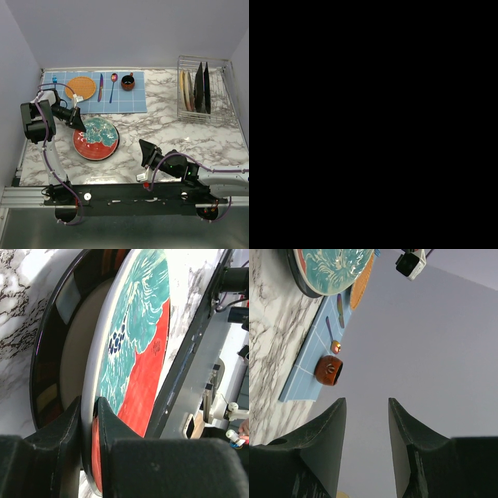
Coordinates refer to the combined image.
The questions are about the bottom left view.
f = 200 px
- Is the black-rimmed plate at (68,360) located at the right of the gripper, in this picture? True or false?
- false
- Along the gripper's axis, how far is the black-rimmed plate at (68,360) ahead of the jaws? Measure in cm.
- ~2.6 cm
